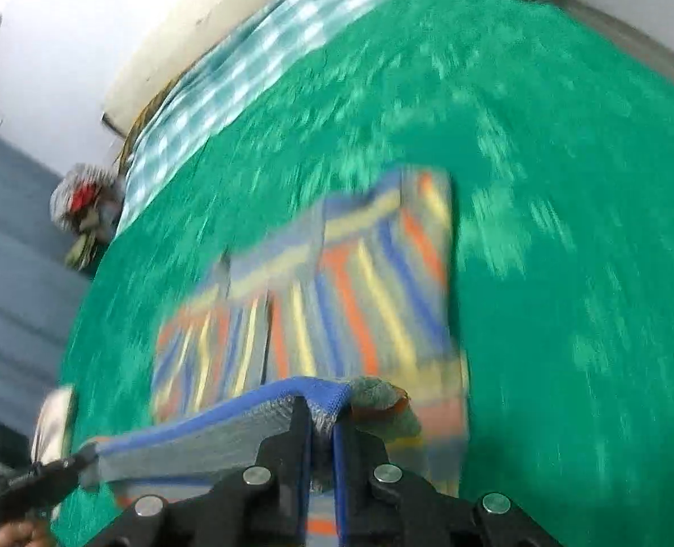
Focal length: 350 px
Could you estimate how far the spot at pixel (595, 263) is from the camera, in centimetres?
The spot at pixel (595, 263) sits about 15.7 cm away.

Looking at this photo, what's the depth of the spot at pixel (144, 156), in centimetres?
Estimated at 146.0 cm.

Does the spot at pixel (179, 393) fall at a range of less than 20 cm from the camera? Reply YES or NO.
NO

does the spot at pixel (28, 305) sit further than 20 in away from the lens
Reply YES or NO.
YES

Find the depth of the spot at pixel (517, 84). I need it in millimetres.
The spot at pixel (517, 84) sits about 252 mm away.

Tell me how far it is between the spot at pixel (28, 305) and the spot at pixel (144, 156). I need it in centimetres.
About 115.7 cm, straight-line.

